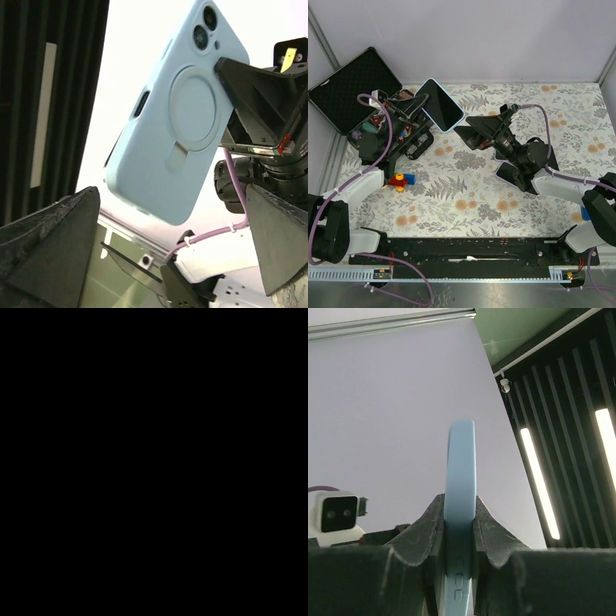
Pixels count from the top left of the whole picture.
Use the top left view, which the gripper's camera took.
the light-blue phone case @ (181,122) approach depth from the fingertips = 2.0 inches
